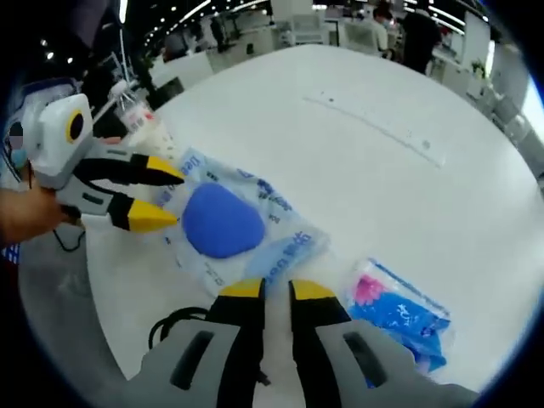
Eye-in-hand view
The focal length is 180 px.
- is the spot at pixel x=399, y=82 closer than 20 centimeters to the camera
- Nope
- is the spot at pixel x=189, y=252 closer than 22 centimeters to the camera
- Yep
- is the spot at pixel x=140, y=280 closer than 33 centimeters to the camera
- Yep
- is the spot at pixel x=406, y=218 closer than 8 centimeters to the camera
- Nope
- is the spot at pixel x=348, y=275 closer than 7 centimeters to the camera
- Nope
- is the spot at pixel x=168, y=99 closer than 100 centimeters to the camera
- Nope
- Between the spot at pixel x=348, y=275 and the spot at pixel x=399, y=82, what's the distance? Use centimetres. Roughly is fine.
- Close to 56 centimeters.
